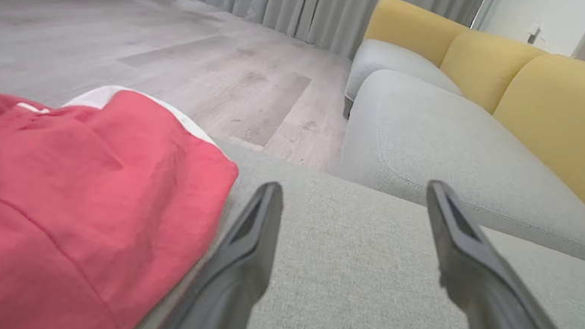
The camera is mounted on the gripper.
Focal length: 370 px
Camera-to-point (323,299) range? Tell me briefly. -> Looking through the camera, point (323,299) is about 26.1 centimeters away.
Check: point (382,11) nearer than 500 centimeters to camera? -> yes
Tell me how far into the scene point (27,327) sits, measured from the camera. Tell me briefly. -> From the viewpoint of this photo, point (27,327) is 16.3 centimeters away.
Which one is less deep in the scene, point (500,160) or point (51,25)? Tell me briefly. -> Weighing point (500,160) against point (51,25) for camera distance, the nearer is point (500,160).
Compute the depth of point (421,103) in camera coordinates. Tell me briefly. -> The range from the camera to point (421,103) is 103.8 centimeters.
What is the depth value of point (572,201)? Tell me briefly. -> Along the camera's viewing axis, point (572,201) is 73.8 centimeters out.
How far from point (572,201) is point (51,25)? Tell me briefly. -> The distance separating point (51,25) and point (572,201) is roughly 209.1 centimeters.
